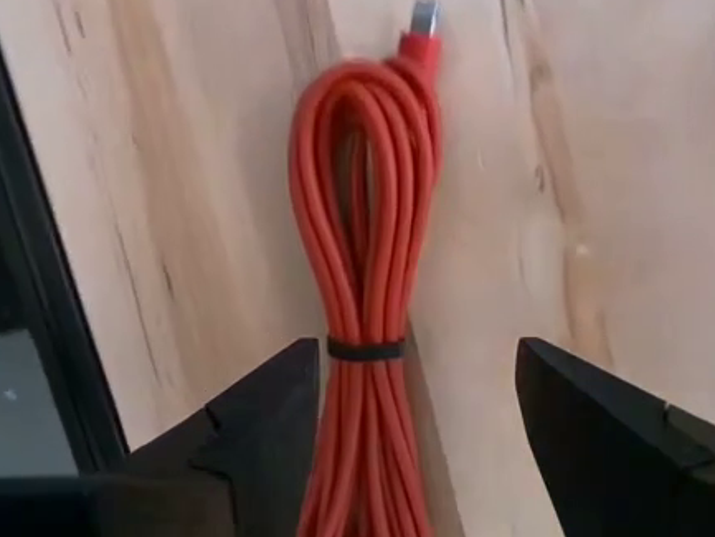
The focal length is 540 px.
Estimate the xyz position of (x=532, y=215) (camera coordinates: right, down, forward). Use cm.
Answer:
(3.8, -1.1, 11.3)

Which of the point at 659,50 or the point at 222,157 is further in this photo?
the point at 222,157

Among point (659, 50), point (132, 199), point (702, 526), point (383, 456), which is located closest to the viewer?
point (702, 526)

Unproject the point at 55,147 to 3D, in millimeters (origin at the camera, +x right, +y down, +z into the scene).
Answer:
(-82, -33, 148)

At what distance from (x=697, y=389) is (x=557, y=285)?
36 mm

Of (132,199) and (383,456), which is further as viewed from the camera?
(132,199)

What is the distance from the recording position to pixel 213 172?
0.441 ft

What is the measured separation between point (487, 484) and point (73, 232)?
0.422ft

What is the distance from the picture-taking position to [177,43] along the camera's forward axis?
13.1cm

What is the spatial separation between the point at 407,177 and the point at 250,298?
5.4 centimetres

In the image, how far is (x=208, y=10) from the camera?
0.418 ft

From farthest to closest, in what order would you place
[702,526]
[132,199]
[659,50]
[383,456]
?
[132,199] > [383,456] > [659,50] > [702,526]

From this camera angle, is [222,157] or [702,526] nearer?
[702,526]

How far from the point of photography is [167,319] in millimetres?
146

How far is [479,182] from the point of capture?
0.115 meters

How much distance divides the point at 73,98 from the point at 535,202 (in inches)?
4.77

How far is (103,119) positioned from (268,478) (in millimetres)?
111

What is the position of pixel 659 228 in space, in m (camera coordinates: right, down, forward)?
(0.061, -0.008, 0.106)

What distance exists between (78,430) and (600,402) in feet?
0.480

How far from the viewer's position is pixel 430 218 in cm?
12.0

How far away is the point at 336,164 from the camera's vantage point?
11.6 centimetres

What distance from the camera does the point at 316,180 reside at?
4.45 inches

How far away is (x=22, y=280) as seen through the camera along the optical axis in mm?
155
